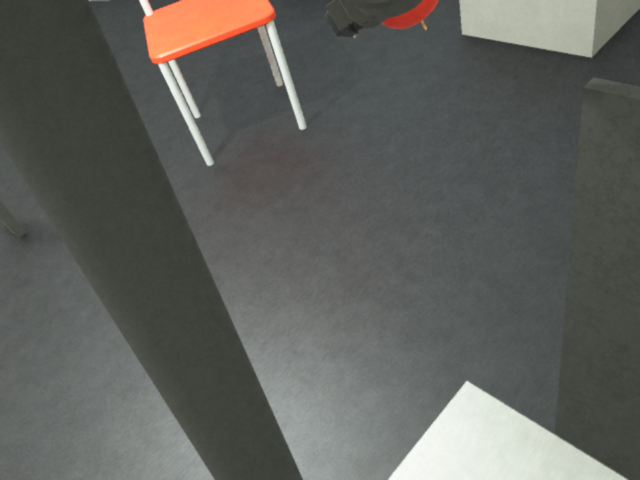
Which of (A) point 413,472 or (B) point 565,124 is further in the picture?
(B) point 565,124

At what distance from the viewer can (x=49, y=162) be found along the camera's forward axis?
181 millimetres

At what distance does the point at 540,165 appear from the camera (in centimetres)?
174.9

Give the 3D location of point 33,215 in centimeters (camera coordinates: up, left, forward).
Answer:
(9.6, 111.8, 224.8)

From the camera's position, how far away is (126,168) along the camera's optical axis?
0.633ft

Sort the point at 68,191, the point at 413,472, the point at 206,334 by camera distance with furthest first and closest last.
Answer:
1. the point at 413,472
2. the point at 206,334
3. the point at 68,191

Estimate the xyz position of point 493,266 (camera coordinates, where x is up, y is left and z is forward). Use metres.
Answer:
(-0.070, -0.460, 1.528)

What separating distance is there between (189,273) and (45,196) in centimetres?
6.1

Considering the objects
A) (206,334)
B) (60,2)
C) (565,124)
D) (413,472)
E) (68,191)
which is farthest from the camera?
(565,124)

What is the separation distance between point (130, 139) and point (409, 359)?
50.24 inches

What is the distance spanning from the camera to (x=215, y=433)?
10.84 inches

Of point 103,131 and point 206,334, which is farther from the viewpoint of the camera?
point 206,334

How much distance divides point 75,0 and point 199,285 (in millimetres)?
113

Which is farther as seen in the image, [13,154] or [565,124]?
[565,124]

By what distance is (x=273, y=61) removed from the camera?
7.872ft

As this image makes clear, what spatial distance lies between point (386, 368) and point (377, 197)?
2.047 feet

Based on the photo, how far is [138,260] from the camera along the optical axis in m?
0.210

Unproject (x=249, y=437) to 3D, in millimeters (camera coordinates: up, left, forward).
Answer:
(-99, 35, 288)

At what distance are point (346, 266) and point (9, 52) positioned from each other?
1511 millimetres

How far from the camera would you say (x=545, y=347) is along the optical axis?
132.9 cm

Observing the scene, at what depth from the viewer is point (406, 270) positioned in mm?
1592

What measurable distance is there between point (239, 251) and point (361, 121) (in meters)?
0.710

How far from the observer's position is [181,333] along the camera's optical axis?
0.235 m
